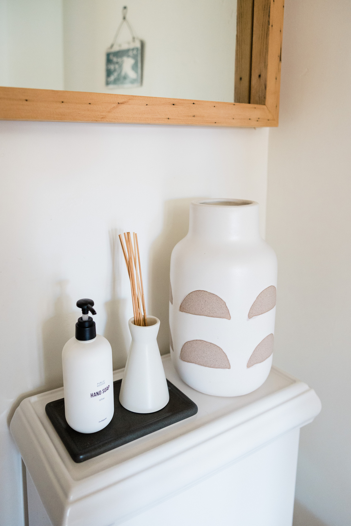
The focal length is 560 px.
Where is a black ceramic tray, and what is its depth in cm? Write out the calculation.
Position in the image: (118, 424)
Opposite edges: (60, 436), (196, 407)
Span in the image = √((196 − 60)² + (436 − 407)²) = 139 px
Actual span ≈ 17.8 cm
Depth = focal length × actual span ÷ span in the image = 560 × 17.8 ÷ 139 = 71.7 cm
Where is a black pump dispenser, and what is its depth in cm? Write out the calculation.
Position in the image: (86, 321)
Opposite edges: (85, 341), (86, 298)
Span in the image = √((86 − 85)² + (341 − 298)²) = 43 px
Actual span ≈ 5.3 cm
Depth = focal length × actual span ÷ span in the image = 560 × 5.3 ÷ 43 = 69.0 cm
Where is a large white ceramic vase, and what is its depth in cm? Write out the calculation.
Position in the image: (223, 299)
Opposite edges: (221, 394), (223, 200)
Span in the image = √((223 − 221)² + (394 − 200)²) = 194 px
Actual span ≈ 26.2 cm
Depth = focal length × actual span ÷ span in the image = 560 × 26.2 ÷ 194 = 75.6 cm
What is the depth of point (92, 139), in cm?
76.8
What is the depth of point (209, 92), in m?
0.864
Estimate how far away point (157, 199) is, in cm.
85.1
